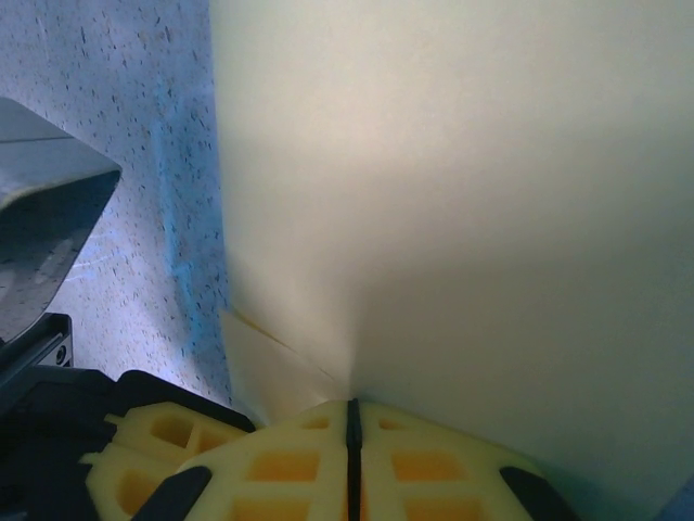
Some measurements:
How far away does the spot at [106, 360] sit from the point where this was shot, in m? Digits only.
0.281
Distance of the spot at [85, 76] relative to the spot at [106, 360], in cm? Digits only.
18.9
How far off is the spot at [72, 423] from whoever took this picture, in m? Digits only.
0.095
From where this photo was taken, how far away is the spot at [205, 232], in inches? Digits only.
5.0
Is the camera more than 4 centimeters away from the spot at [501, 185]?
Yes.
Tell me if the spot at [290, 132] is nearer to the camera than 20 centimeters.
Yes.
